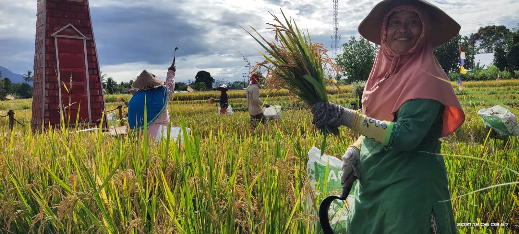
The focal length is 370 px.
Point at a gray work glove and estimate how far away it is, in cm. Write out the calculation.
Location: (331, 115)
Endpoints: (312, 113), (353, 117)
Size in pixels = sqrt((353 - 312)^2 + (117 - 113)^2) = 41 px
Physical size: about 18.1 cm
Distance from the camera = focal length * physical size / size in pixels = 370 * 18.1 / 41 = 163.3 cm
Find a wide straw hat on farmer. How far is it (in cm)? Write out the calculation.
Location: (147, 81)
Endpoints: (132, 83), (163, 81)
Size in pixels = sqrt((163 - 132)^2 + (83 - 81)^2) = 31 px
Physical size: about 33.3 cm
Distance from the camera = focal length * physical size / size in pixels = 370 * 33.3 / 31 = 397.5 cm
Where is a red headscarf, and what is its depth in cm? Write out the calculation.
Location: (410, 79)
Endpoints: (382, 24), (445, 135)
Size in pixels = sqrt((445 - 382)^2 + (135 - 24)^2) = 128 px
Physical size: about 58.6 cm
Distance from the camera = focal length * physical size / size in pixels = 370 * 58.6 / 128 = 169.4 cm
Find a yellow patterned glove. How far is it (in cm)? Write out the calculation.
Location: (372, 128)
Endpoints: (353, 120), (390, 135)
Size in pixels = sqrt((390 - 353)^2 + (135 - 120)^2) = 40 px
Physical size: about 17.3 cm
Distance from the camera = focal length * physical size / size in pixels = 370 * 17.3 / 40 = 160.0 cm
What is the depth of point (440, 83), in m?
1.607
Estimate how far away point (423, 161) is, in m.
1.662
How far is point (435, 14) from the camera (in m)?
1.792
